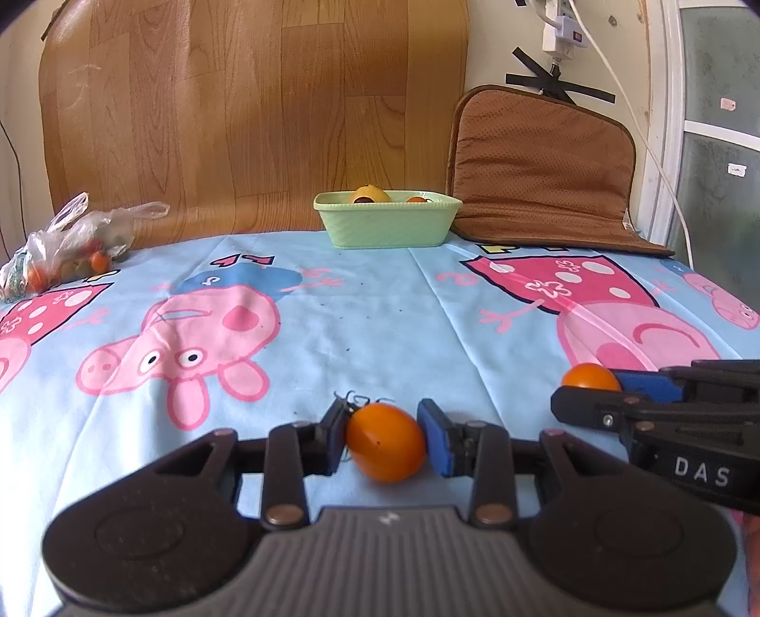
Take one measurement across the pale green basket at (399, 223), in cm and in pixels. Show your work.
Physical span ≈ 14.9 cm
Opposite edges: (322, 220), (454, 218)
Apparent span = √((454 - 322)² + (220 - 218)²) = 132 px
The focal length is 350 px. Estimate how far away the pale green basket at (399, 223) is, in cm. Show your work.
Distance from the camera = focal length × physical span / apparent span = 350 × 14.9 / 132 = 39.5 cm
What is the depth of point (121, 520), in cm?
4.5
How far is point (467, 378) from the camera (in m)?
0.190
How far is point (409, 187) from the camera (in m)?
0.524
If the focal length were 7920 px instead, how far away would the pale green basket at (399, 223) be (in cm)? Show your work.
Distance from the camera = focal length × physical span / apparent span = 7920 × 14.9 / 132 = 894.0 cm
